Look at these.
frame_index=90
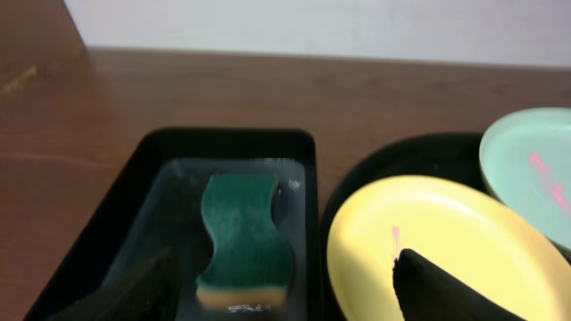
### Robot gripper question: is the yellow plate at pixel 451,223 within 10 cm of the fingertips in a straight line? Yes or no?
No.

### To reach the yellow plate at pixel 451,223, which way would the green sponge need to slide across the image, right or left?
Right.

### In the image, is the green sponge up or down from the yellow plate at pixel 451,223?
Down.

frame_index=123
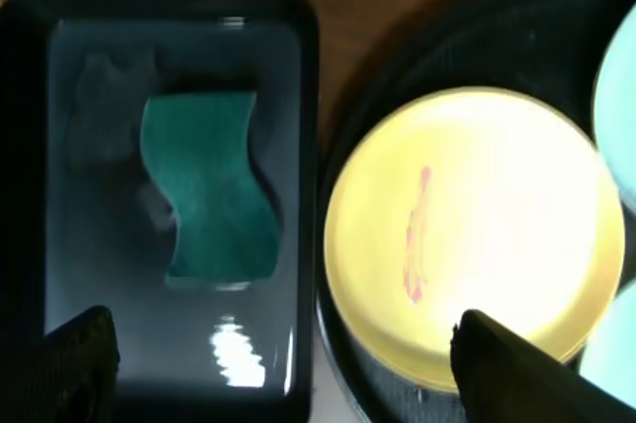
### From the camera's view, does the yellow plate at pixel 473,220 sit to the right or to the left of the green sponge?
Right.

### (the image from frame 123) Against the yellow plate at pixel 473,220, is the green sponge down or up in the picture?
Up.

